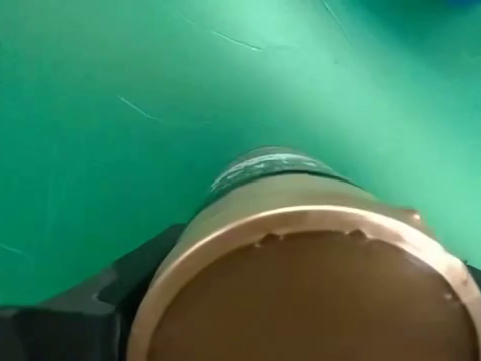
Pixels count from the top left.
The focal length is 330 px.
the tan-topped jar @ (314, 276) distance (gripper tips): 5 centimetres
